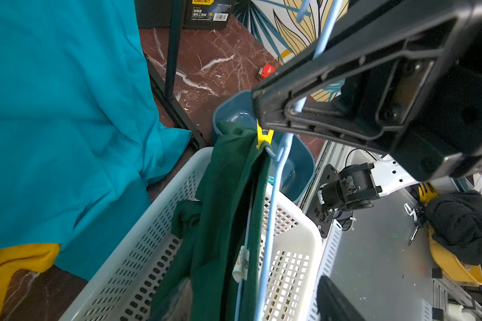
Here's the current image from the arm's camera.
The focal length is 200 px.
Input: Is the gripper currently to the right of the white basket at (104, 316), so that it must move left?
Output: yes
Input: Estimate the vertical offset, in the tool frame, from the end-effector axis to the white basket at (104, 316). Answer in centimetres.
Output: down 17.9
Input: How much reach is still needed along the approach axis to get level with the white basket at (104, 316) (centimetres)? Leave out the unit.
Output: 8.4
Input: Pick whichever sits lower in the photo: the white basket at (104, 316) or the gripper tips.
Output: the white basket at (104, 316)
